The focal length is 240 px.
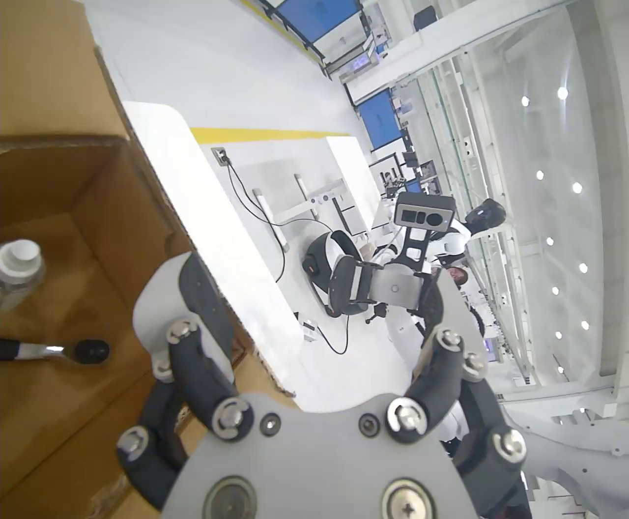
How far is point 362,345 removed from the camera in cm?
241.3

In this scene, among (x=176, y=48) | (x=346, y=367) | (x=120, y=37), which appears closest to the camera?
(x=120, y=37)

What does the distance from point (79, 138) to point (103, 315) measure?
204 mm

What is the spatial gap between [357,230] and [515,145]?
21.683ft

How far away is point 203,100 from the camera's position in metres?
1.466

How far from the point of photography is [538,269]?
711.5 cm

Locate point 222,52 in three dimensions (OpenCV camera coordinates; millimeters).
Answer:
(-786, -1650, 1775)

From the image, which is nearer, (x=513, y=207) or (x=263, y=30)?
(x=263, y=30)

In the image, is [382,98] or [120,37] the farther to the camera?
[382,98]

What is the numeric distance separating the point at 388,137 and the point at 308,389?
23.243ft

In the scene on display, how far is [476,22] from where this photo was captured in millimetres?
4691

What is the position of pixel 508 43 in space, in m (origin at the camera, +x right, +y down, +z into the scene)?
(4.859, -5.623, 5.382)

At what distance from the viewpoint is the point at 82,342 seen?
0.740ft

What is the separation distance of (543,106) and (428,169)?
3.329 metres

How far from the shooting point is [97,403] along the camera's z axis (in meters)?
0.240

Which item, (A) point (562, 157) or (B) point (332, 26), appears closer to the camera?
(B) point (332, 26)

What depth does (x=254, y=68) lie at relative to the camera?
2.166m

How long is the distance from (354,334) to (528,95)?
8.115m

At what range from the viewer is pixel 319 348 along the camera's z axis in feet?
5.884

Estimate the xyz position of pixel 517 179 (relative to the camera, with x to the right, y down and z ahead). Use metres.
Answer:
(5.860, -2.383, 6.685)

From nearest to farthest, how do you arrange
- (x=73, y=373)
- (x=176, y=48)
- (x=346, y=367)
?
(x=73, y=373)
(x=176, y=48)
(x=346, y=367)

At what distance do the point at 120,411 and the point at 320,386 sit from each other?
1607 millimetres

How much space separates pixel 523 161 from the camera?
21.208 feet
